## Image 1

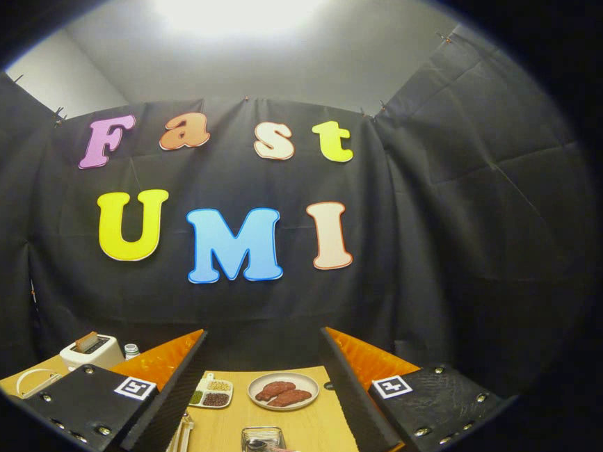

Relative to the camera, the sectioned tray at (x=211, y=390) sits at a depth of 43.6 centimeters.
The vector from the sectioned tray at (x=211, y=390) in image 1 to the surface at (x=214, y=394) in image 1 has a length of 2.0 centimeters.
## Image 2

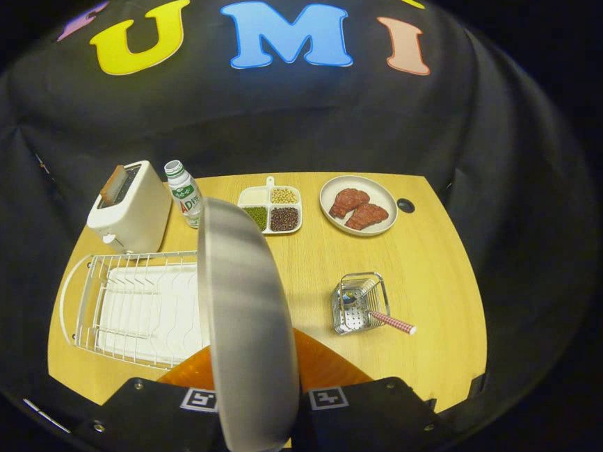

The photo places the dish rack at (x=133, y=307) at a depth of 35.5 centimeters.
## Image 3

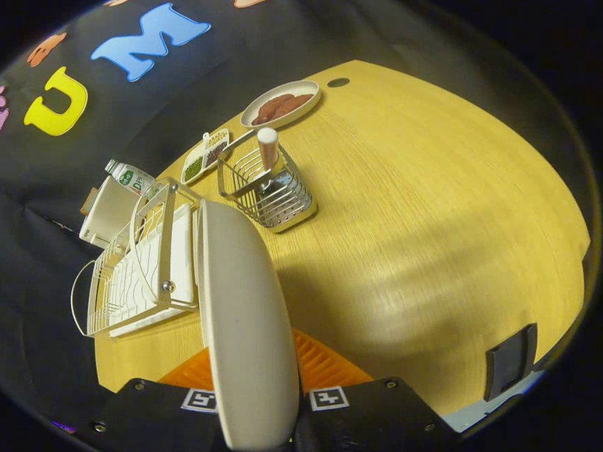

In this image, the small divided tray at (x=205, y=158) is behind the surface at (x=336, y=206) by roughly 20.5 centimeters.
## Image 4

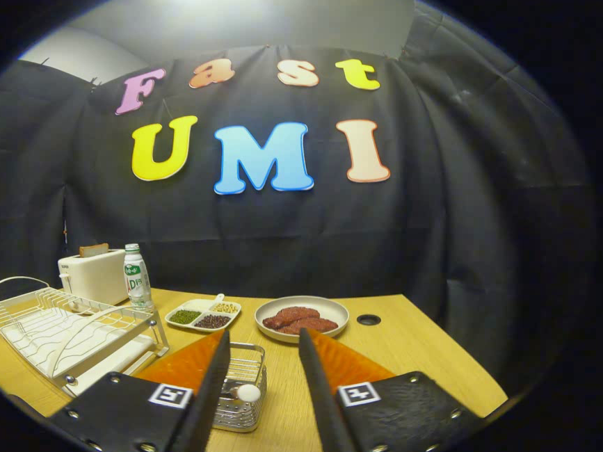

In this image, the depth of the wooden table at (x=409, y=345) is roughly 32.6 centimeters.
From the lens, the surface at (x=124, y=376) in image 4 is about 5.0 centimeters away.
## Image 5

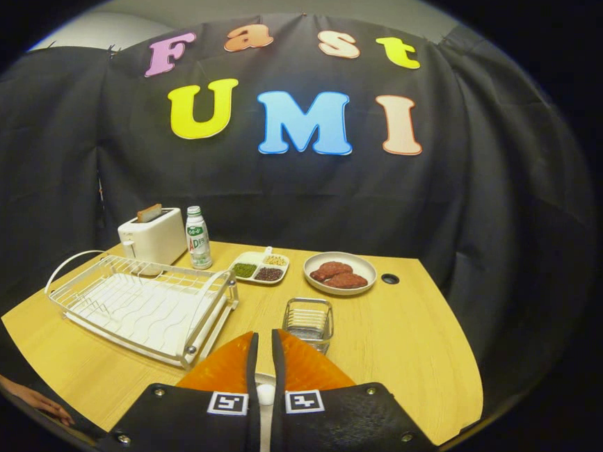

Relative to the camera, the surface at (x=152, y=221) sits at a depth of 52.4 centimeters.
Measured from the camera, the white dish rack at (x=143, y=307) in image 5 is 39.0 centimeters away.
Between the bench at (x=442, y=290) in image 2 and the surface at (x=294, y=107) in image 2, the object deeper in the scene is the surface at (x=294, y=107) in image 2.
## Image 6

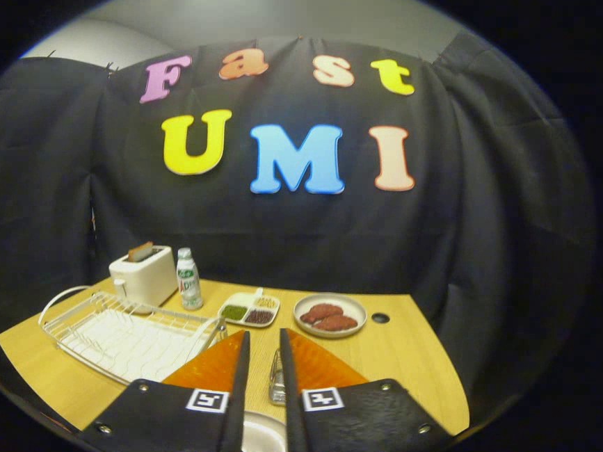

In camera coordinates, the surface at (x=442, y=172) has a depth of 78.9 centimeters.
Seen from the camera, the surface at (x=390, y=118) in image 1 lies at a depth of 97.0 centimeters.
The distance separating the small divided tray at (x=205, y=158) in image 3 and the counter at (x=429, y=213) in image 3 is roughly 47.6 centimeters.
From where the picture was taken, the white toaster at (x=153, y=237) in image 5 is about 50.7 centimeters away.
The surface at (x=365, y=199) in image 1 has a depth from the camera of 96.3 centimeters.
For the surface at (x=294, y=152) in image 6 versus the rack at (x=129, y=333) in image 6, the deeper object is the surface at (x=294, y=152) in image 6.
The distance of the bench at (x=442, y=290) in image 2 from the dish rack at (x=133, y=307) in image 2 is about 69.2 centimeters.
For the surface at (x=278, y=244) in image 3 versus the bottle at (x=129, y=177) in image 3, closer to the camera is the surface at (x=278, y=244) in image 3.
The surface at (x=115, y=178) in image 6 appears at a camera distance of 74.7 centimeters.
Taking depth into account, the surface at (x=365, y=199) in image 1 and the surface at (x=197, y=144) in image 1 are 74.3 centimeters apart.
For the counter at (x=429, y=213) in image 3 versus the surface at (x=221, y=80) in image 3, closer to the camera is the counter at (x=429, y=213) in image 3.
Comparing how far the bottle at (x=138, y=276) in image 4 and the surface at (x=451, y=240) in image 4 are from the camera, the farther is the surface at (x=451, y=240) in image 4.
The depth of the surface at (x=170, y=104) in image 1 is 77.4 centimeters.
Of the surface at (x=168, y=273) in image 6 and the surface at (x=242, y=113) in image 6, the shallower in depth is the surface at (x=168, y=273) in image 6.
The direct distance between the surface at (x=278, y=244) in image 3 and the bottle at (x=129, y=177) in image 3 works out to 42.6 centimeters.
